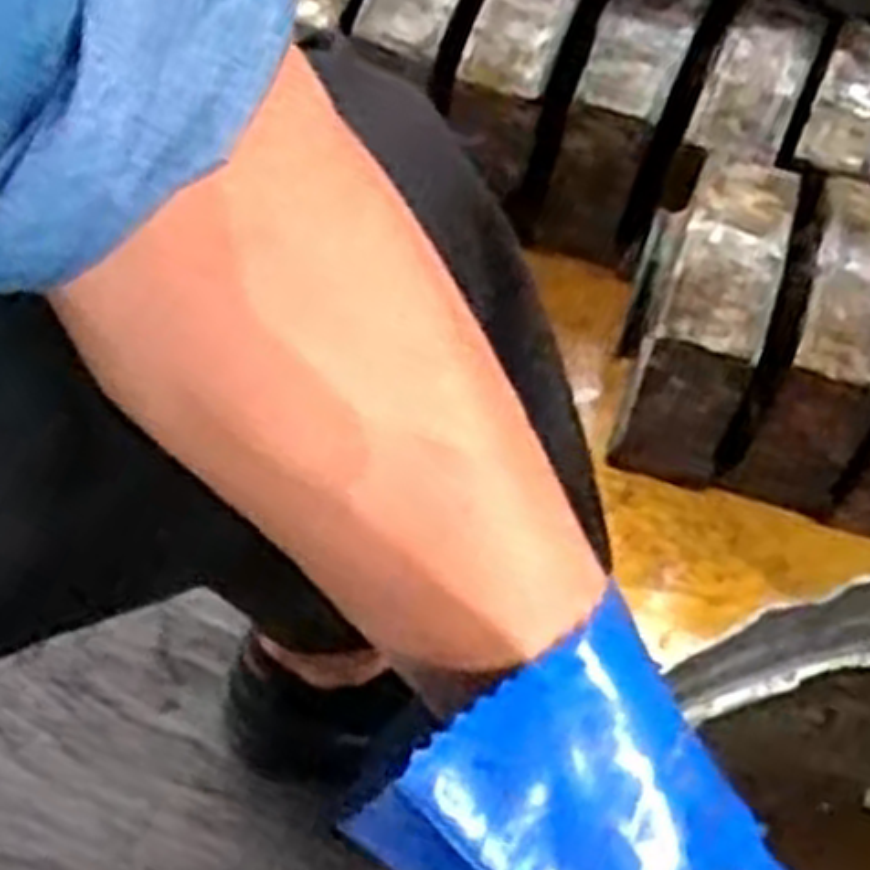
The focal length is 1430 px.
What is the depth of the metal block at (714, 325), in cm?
96.1
